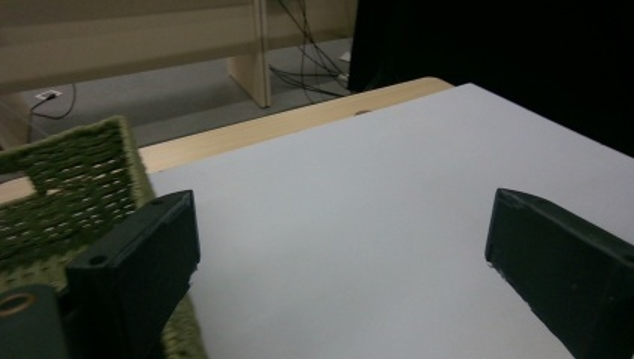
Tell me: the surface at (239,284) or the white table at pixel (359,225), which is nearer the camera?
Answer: surface at (239,284)
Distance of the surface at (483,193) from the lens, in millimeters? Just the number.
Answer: 411
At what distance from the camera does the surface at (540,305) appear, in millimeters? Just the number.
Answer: 71
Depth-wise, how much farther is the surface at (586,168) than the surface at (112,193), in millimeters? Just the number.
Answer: 122
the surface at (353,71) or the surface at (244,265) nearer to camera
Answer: surface at (244,265)
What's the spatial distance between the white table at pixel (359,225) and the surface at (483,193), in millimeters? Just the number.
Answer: 172
